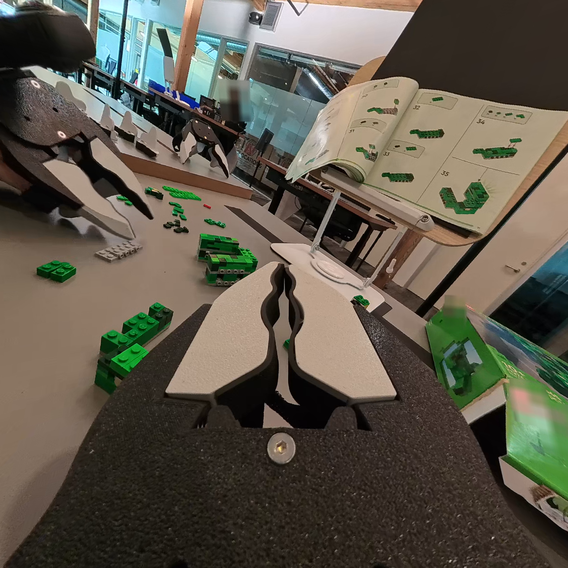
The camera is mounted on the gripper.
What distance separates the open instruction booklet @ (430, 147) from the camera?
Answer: 362 millimetres
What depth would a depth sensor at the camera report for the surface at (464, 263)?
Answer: 1259 millimetres
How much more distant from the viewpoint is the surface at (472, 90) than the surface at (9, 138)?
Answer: 161 millimetres
